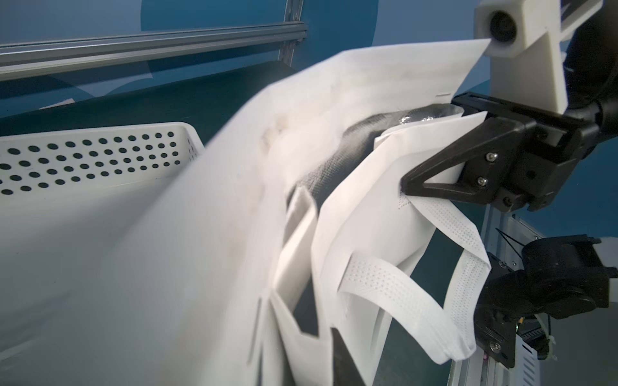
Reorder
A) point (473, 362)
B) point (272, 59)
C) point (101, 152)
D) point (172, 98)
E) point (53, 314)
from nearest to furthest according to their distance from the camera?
1. point (53, 314)
2. point (101, 152)
3. point (473, 362)
4. point (172, 98)
5. point (272, 59)

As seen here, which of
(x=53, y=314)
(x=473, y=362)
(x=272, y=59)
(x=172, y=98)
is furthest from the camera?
(x=272, y=59)

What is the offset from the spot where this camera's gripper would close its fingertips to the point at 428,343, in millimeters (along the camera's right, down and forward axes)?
(77, 31, 41)

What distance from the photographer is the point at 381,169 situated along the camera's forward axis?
12.8 cm

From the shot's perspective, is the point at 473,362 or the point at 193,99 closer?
the point at 473,362

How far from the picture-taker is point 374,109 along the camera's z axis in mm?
123

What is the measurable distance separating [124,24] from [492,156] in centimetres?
55.4

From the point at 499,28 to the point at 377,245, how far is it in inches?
5.91

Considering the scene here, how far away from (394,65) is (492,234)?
0.55 meters

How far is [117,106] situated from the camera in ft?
1.21

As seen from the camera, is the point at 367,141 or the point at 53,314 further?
the point at 53,314

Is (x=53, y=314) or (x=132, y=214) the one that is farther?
(x=132, y=214)

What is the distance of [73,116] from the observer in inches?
13.21

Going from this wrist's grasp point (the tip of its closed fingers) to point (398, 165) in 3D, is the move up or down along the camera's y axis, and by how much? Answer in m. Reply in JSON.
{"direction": "up", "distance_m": 0.076}

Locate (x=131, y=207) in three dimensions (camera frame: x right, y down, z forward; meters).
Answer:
(-0.231, 0.002, 0.286)

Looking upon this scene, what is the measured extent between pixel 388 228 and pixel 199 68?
0.54 metres

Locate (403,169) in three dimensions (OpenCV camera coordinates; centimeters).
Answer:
(7.0, -2.4, 15.5)

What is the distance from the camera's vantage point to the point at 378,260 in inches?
5.29

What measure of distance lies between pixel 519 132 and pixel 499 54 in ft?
0.16

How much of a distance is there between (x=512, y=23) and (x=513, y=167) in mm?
86

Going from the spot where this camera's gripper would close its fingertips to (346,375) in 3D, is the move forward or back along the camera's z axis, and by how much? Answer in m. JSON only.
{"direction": "back", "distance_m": 0.033}

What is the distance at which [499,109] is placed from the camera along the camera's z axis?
162 millimetres

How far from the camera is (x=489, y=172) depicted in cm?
15.6

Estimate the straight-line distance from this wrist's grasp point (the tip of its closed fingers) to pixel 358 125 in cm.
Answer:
9.9

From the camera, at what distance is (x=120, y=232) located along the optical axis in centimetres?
26.6

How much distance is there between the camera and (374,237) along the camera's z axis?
0.523 ft

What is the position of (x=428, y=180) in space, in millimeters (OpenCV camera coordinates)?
(93, -18, 164)
